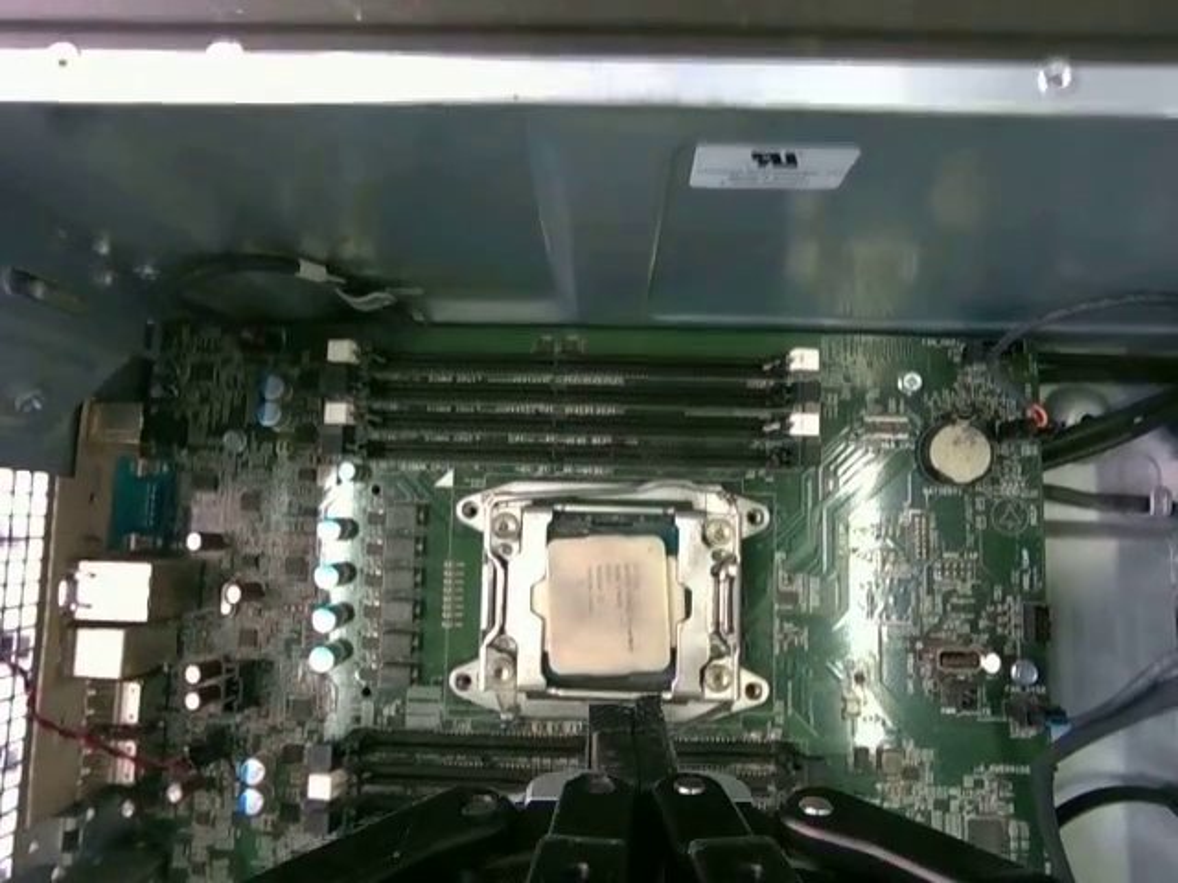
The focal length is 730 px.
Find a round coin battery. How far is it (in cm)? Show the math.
Position in the image: (958, 447)
Endpoints: (930, 427), (979, 477)
Size in pixels = √((979 − 930)² + (477 − 427)²) = 70 px
Physical size ≈ 2.2 cm
Depth = focal length × physical size ÷ size in pixels = 730 × 2.2 ÷ 70 = 22.9 cm
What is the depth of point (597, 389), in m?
0.244
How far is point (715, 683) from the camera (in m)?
0.230
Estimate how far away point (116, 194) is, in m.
0.155
